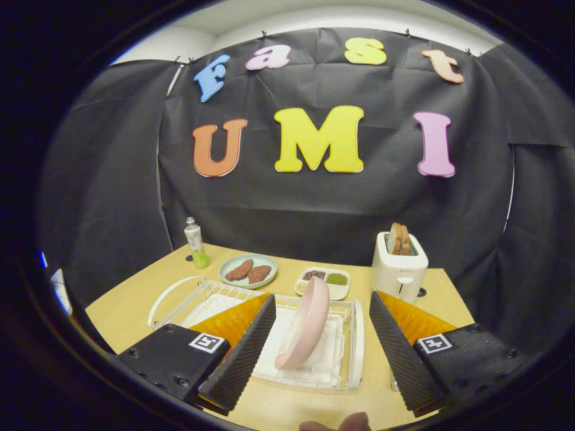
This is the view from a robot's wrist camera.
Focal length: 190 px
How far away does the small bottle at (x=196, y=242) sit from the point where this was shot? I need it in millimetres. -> Around 633 mm.
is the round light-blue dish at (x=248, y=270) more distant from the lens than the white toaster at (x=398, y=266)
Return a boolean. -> true
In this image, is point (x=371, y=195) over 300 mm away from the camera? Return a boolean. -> true
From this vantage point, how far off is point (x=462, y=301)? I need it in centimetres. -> I'd estimate 31.8 cm.
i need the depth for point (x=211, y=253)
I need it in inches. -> About 31.2 in.
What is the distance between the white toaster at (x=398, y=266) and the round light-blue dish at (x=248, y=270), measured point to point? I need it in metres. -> roughly 0.477 m
